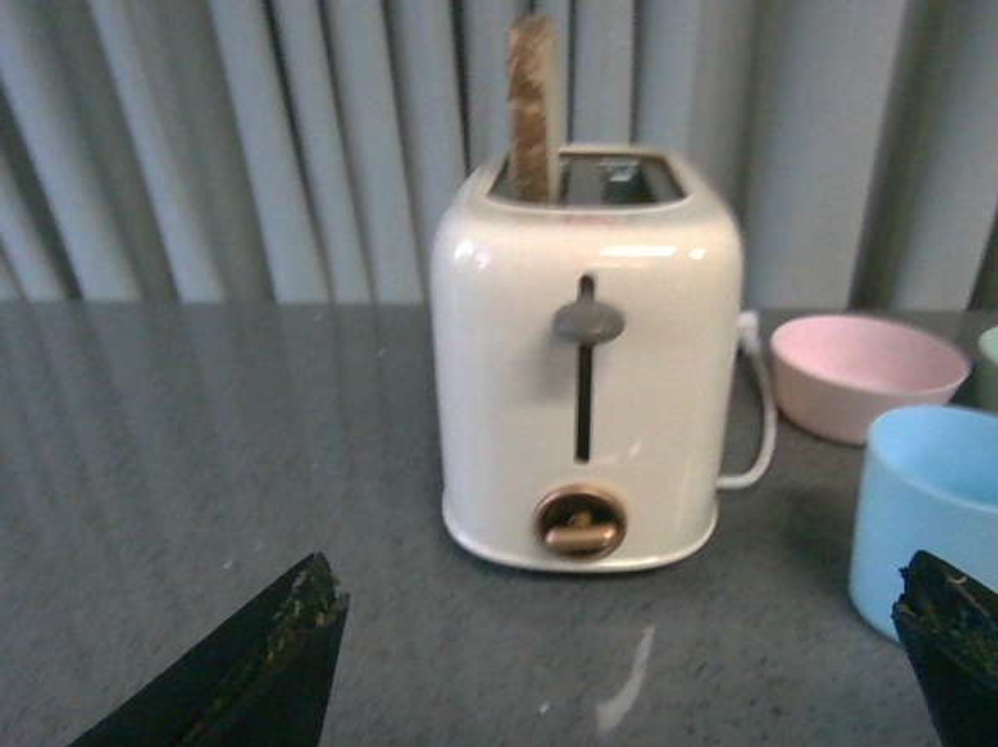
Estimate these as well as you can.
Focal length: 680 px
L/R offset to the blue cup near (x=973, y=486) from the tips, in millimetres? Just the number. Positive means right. 181
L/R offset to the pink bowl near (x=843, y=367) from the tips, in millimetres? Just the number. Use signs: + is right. 206
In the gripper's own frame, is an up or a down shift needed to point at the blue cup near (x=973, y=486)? down
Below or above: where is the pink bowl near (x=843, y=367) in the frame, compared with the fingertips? above
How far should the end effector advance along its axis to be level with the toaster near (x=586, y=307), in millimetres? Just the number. 137
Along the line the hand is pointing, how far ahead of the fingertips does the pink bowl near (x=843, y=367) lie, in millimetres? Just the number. 363
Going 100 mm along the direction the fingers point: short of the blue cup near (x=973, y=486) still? yes
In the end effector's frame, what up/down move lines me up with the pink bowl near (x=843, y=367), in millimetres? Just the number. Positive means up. -142
